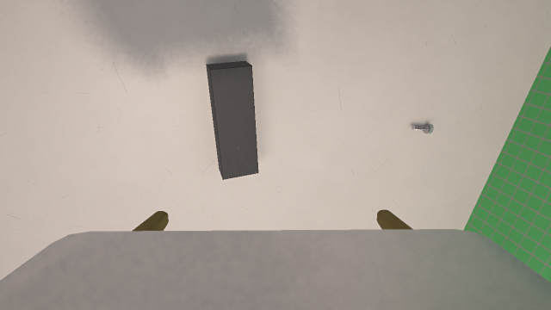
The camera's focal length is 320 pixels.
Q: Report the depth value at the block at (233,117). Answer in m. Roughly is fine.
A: 0.27 metres
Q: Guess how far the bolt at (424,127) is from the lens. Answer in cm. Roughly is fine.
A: 37 centimetres
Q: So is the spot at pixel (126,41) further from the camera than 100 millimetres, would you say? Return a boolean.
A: True
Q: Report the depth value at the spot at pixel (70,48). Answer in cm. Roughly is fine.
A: 24 centimetres
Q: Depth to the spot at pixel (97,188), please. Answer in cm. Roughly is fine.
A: 28 centimetres
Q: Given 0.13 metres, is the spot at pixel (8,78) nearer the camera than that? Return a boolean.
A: False
